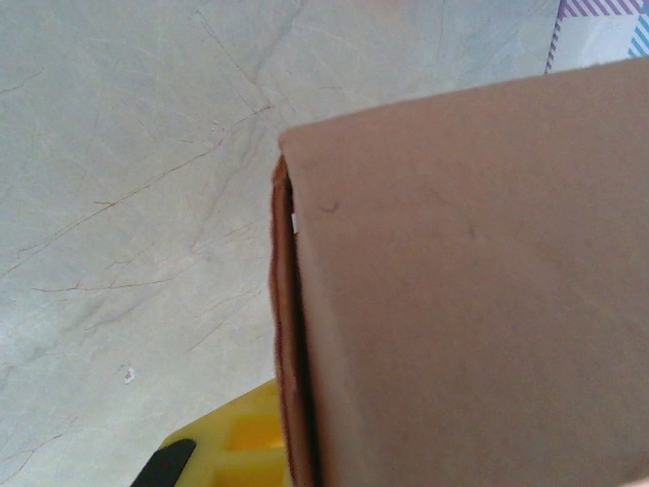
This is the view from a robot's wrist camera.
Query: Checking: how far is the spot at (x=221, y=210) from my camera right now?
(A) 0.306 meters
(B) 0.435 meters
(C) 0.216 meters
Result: C
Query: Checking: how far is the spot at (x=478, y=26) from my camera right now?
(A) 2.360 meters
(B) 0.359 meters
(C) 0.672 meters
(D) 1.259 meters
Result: B
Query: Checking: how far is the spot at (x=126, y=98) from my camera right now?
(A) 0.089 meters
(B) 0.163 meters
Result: B
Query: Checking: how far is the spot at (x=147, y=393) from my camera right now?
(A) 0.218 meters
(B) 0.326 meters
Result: A
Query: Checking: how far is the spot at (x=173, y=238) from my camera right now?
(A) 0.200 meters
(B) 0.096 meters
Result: A
